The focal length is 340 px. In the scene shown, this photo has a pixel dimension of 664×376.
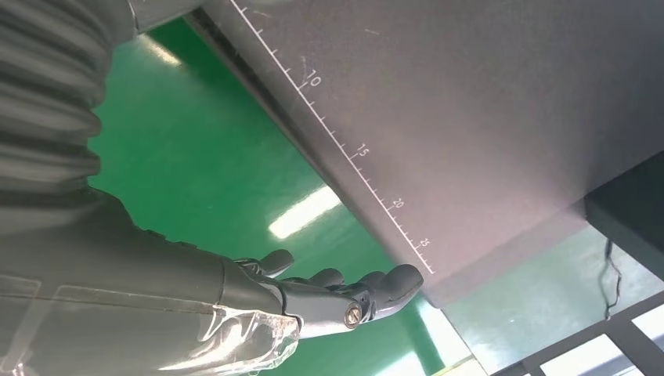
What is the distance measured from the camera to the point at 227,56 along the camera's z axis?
132 millimetres

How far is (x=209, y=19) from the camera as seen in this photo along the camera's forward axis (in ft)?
0.406
